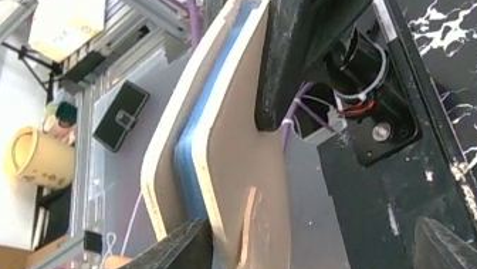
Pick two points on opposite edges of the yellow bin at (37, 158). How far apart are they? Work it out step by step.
True size ≈ 22.1 cm
Edges: (35, 183), (47, 134)
Apparent size = √((47 - 35)² + (183 - 134)²) = 50 px
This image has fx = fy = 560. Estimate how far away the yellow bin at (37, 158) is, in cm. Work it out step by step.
Distance from the camera = focal length · true size / apparent size = 560 · 22.1 / 50 = 247.5 cm
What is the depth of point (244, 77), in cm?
15.3
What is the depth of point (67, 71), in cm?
101.8
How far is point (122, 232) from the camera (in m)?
0.764
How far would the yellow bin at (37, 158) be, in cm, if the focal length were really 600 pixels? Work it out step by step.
Distance from the camera = focal length · true size / apparent size = 600 · 22.1 / 50 = 265.2 cm
